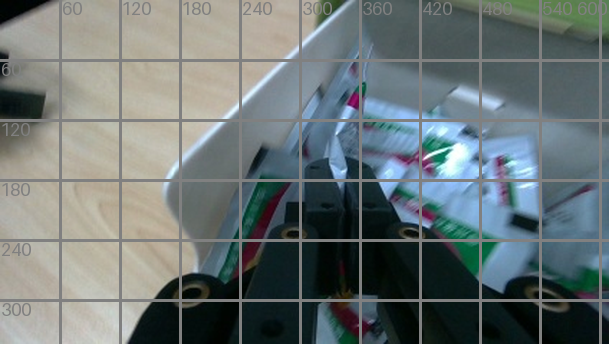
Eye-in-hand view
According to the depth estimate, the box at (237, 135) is 0.104 meters from the camera.
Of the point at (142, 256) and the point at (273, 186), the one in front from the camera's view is the point at (273, 186).
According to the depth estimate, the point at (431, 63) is 0.152 meters from the camera.
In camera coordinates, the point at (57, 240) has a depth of 0.196 meters.
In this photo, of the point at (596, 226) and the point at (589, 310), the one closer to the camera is the point at (589, 310).
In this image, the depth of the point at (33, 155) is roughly 0.235 meters.
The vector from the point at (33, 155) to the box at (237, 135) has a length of 0.226 meters.
